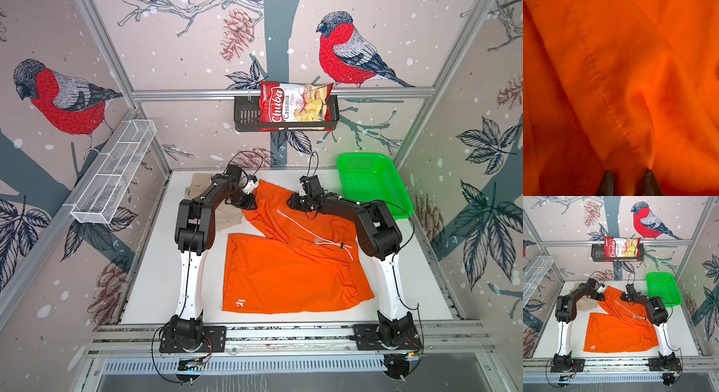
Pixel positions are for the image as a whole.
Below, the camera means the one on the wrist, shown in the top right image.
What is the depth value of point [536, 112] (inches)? Depth: 3.9 inches.
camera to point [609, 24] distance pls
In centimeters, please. It's about 9.1 centimeters away.
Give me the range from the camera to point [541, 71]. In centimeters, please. 9.6 centimeters or so.
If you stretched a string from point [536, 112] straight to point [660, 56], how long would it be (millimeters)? Approximately 73 millimeters.
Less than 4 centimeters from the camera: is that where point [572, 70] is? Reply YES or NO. NO.
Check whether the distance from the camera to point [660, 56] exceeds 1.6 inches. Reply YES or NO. YES.
